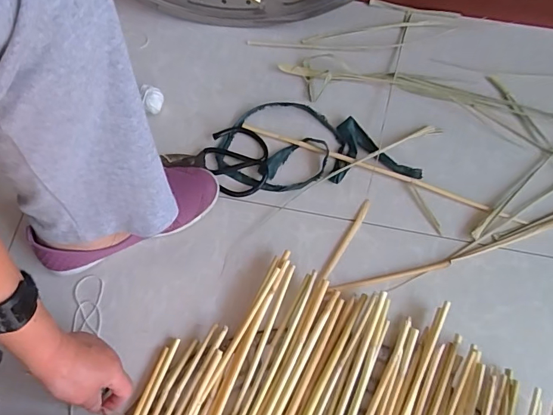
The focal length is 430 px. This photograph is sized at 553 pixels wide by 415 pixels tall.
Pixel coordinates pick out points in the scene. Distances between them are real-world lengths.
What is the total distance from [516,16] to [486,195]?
0.982ft

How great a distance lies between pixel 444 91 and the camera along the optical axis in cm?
65.5

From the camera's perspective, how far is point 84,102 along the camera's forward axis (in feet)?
0.99

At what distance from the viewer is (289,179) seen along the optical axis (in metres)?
0.61

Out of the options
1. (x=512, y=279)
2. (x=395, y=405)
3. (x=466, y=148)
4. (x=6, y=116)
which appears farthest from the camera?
(x=466, y=148)

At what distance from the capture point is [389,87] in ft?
2.14

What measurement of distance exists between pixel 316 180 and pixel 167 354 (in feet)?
0.99

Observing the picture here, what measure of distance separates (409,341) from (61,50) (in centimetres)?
47.2

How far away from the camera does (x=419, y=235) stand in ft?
1.92

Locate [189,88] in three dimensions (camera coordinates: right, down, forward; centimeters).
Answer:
(-13.4, -18.3, 64.7)

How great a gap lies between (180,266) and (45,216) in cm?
18.7

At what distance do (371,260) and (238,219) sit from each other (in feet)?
0.61

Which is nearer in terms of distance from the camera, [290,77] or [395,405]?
[395,405]

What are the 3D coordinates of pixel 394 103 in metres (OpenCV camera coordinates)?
(0.173, -0.154, 0.647)

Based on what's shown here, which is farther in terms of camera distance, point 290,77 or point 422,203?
point 290,77

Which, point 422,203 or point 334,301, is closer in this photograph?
point 334,301

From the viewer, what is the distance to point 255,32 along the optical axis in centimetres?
68.3

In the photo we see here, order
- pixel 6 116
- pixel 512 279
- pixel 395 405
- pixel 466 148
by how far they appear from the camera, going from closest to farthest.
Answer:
1. pixel 6 116
2. pixel 395 405
3. pixel 512 279
4. pixel 466 148

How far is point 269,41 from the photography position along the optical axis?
678 mm

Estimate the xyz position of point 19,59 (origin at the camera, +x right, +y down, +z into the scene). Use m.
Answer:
(-0.151, -0.087, 0.239)

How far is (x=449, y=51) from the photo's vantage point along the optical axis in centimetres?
68.0

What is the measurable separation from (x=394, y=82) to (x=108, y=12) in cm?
48.3

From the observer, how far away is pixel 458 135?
63.5 centimetres
